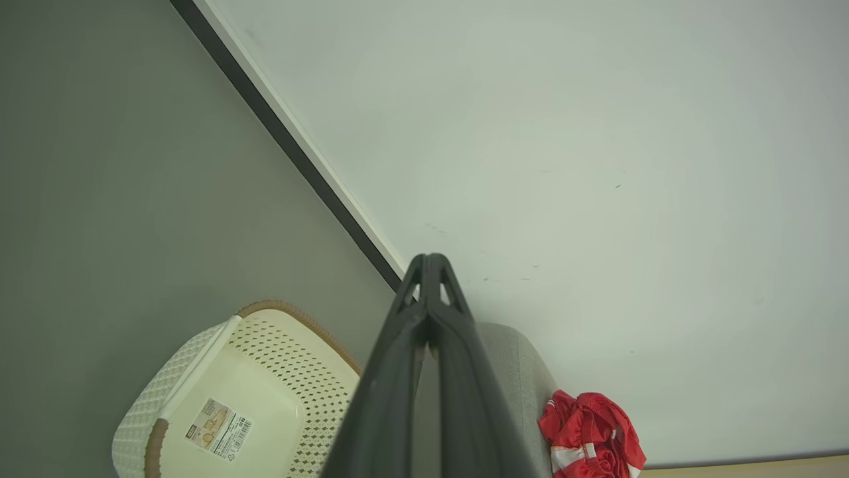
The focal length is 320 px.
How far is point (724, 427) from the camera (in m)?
1.055
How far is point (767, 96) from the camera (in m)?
0.474
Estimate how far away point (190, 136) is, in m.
0.503
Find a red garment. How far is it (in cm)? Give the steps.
Position in the image: (585, 423)
Endpoints: (542, 434), (635, 434)
Apparent span = 635 - 542 = 93 px
Actual span: about 17.1 cm
Distance = focal length * actual span / apparent span = 320 * 17.1 / 93 = 58.8 cm
